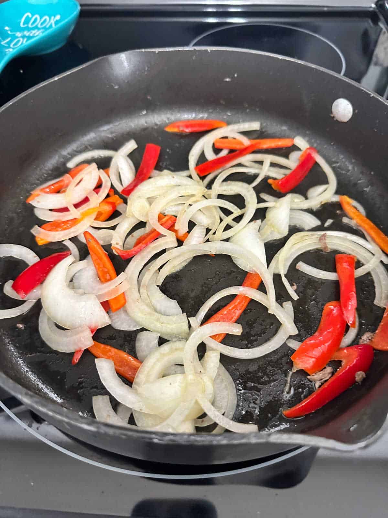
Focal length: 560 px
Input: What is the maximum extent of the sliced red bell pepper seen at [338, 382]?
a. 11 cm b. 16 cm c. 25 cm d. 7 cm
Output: d. 7 cm
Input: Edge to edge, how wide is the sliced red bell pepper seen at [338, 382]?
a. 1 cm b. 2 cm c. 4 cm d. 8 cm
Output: b. 2 cm
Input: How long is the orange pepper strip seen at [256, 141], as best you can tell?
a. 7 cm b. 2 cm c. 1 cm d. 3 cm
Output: a. 7 cm
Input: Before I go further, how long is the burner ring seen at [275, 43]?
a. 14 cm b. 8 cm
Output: a. 14 cm
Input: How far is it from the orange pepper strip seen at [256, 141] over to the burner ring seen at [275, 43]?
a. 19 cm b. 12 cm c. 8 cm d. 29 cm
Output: b. 12 cm
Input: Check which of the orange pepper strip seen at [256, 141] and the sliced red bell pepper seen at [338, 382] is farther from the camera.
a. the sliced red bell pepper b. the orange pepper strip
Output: b. the orange pepper strip
